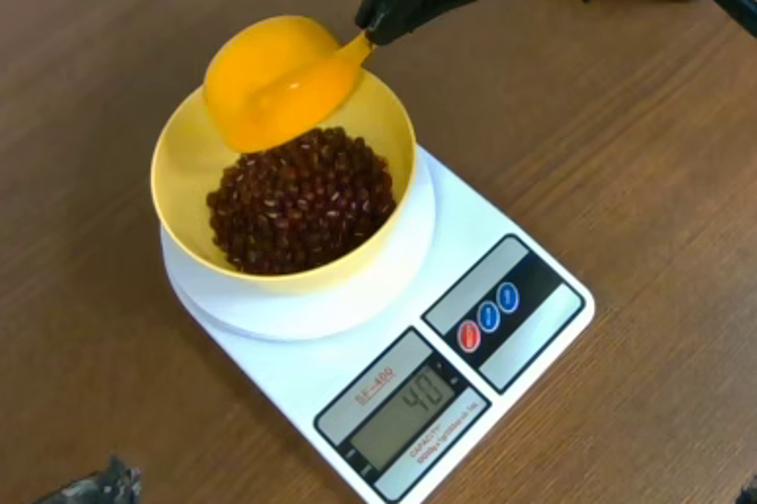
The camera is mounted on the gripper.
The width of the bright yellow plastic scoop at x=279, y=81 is 45 millimeters.
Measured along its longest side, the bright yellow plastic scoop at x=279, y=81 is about 72 millimeters.
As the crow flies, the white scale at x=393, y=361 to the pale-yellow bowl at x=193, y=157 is 138 millimeters.
